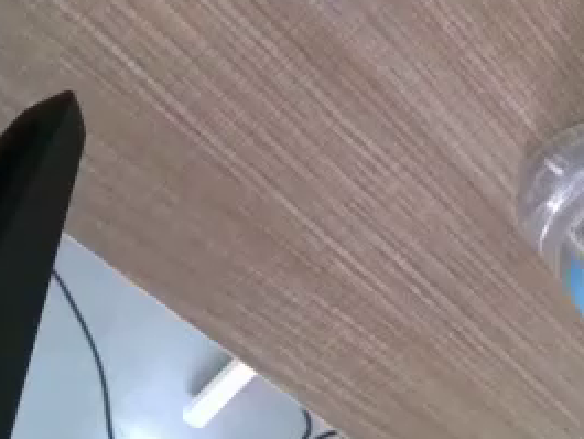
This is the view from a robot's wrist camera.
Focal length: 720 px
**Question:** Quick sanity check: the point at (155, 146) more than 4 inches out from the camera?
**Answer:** Yes

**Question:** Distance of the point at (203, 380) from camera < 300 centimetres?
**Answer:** Yes

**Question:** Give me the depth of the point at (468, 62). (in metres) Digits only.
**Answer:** 0.238

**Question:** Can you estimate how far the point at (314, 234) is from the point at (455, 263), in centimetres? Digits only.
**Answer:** 5.7

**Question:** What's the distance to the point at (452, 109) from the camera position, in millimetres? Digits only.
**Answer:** 247

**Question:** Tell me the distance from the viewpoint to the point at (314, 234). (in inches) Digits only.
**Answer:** 10.6

